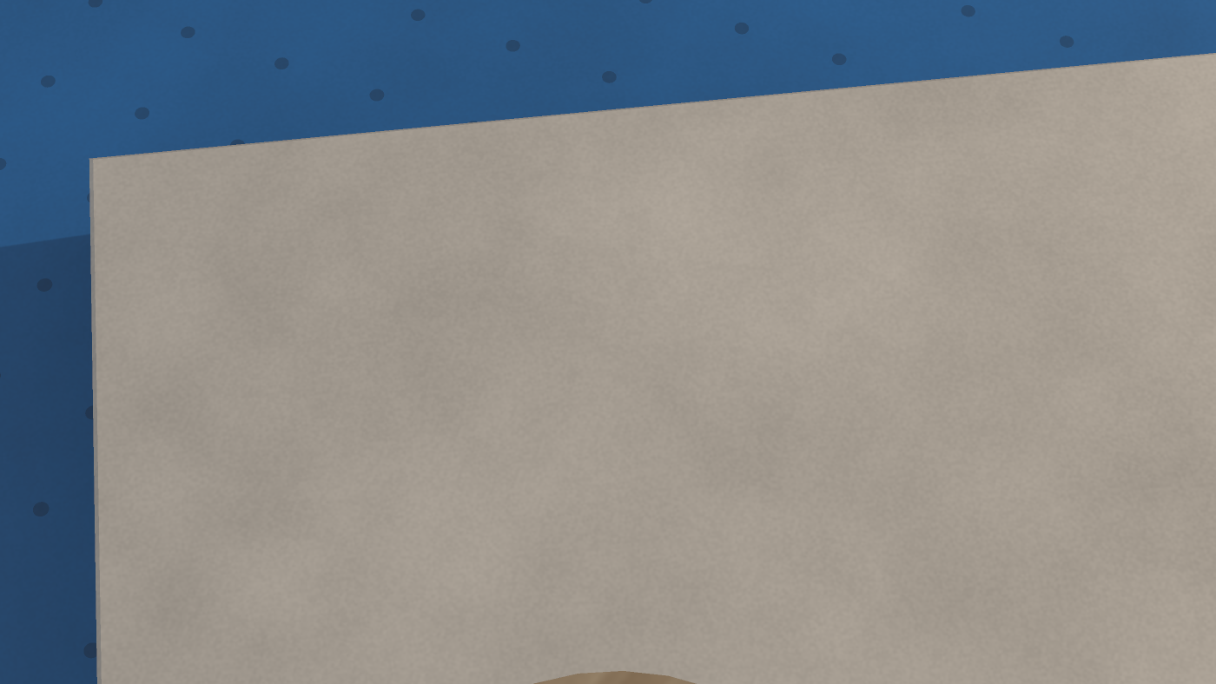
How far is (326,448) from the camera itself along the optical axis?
0.364 meters

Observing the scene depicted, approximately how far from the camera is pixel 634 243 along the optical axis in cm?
38.2

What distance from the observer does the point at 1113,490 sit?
36.2 centimetres

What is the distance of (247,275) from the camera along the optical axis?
378 millimetres

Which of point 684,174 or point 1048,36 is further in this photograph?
point 1048,36

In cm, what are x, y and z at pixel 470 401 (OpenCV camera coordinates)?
(-2.2, 1.0, 36.8)

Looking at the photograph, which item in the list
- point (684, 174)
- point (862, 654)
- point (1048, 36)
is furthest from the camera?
point (1048, 36)

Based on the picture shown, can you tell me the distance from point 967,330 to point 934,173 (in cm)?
3.0

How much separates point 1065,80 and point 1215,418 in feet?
0.222

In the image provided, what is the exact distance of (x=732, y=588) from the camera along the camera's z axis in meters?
0.354

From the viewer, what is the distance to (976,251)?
1.252 ft

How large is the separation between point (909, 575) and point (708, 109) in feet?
0.297

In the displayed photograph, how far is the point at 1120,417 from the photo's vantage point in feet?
1.206

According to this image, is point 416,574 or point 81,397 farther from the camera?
point 81,397

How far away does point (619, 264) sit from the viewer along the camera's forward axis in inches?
14.95

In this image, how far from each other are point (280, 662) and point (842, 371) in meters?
0.101

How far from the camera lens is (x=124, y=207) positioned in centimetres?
38.4

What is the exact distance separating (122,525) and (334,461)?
3.4 cm

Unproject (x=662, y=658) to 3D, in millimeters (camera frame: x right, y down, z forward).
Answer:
(8, 48, 348)

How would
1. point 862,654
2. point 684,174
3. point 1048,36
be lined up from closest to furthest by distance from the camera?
point 862,654 → point 684,174 → point 1048,36

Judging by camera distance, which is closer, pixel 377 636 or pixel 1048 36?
pixel 377 636

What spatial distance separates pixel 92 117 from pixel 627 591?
144 mm

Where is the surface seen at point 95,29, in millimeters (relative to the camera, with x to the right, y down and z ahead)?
(-97, -59, 431)
